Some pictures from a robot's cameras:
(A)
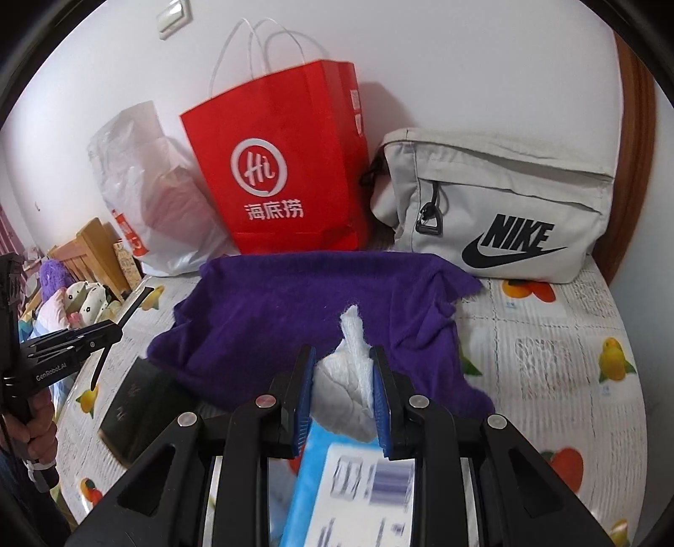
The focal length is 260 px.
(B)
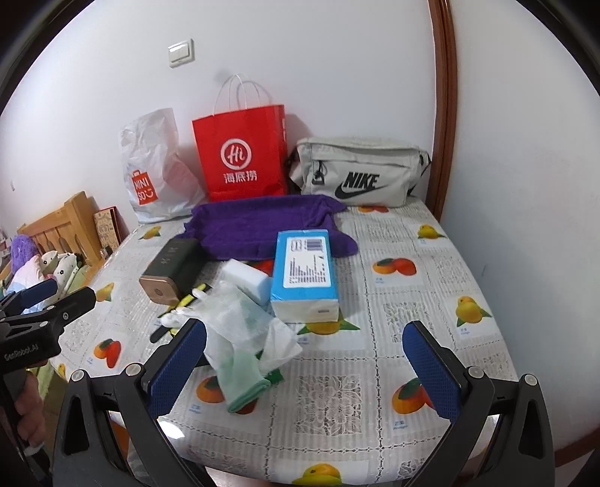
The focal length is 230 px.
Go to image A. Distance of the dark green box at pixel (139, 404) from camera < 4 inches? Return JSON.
{"answer": false}

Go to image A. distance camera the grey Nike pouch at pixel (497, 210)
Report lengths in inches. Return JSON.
{"answer_in": 9.6}

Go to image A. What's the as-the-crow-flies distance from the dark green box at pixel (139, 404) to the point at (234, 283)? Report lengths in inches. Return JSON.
{"answer_in": 9.1}

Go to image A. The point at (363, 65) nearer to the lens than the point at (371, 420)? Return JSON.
{"answer": false}

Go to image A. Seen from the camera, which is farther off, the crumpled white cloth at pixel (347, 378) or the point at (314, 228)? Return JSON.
{"answer": "point at (314, 228)"}

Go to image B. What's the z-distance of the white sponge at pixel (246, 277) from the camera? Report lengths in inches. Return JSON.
{"answer_in": 13.4}

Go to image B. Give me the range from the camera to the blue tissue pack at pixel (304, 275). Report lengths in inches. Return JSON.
{"answer_in": 12.7}

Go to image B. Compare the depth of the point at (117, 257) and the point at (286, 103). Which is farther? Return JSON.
{"answer": "point at (286, 103)"}

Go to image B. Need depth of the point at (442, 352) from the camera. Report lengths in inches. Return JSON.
{"answer_in": 2.9}

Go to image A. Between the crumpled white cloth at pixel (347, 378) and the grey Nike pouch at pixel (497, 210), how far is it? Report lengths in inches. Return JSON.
{"answer_in": 9.8}

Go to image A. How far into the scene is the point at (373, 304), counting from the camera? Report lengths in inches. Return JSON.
{"answer_in": 12.1}

